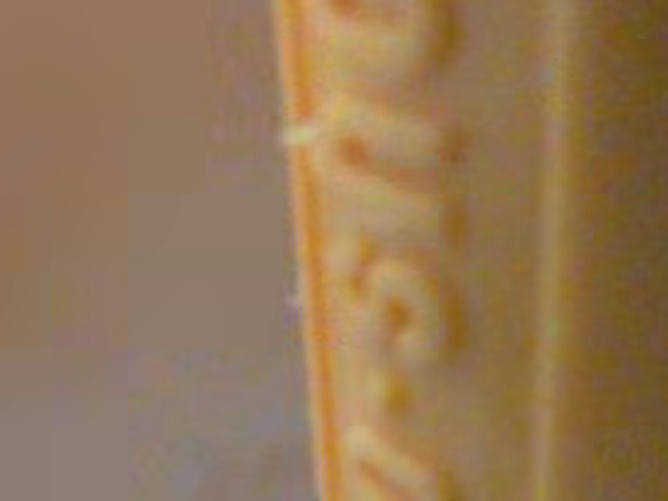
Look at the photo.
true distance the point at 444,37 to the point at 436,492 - 3cm
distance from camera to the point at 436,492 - 6cm
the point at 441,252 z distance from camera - 5cm
